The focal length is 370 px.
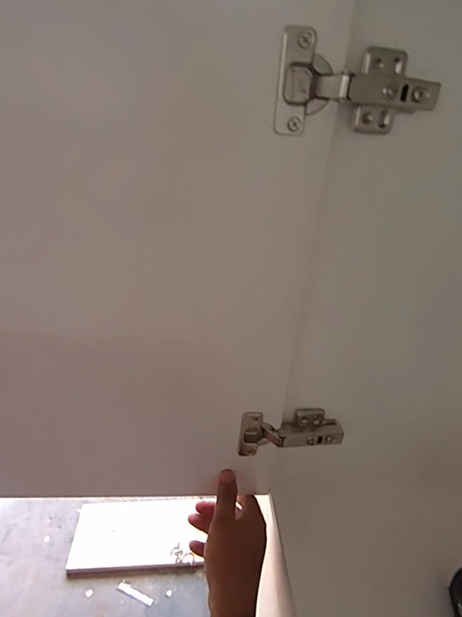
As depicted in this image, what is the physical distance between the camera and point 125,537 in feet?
3.07

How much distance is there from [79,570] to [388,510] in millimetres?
773

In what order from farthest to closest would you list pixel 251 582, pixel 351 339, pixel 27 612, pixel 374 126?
pixel 27 612, pixel 351 339, pixel 251 582, pixel 374 126

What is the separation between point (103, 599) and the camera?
0.84 m

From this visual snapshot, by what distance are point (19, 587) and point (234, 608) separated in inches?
30.91

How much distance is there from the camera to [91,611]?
0.82 metres

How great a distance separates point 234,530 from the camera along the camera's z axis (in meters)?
0.39

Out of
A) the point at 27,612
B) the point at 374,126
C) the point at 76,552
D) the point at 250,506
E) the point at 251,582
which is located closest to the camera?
the point at 374,126

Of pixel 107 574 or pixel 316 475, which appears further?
pixel 107 574

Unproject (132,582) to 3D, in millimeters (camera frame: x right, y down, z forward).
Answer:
(-231, 643, 875)

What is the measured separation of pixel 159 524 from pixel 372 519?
673 mm

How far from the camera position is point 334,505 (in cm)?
50.9

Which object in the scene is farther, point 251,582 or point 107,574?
point 107,574

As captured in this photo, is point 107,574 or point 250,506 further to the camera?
point 107,574

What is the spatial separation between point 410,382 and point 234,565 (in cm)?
34.3

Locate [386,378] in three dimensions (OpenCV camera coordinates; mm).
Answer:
(232, 105, 557)

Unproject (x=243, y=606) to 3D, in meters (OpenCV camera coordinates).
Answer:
(0.012, 0.283, 0.354)

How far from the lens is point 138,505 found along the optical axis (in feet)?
3.31

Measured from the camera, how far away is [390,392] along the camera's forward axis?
0.55 metres

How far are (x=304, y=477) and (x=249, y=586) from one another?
194 millimetres

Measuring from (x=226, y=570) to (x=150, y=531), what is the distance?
2.273 ft

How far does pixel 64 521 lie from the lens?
3.216 ft

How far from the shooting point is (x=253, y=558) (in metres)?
0.38
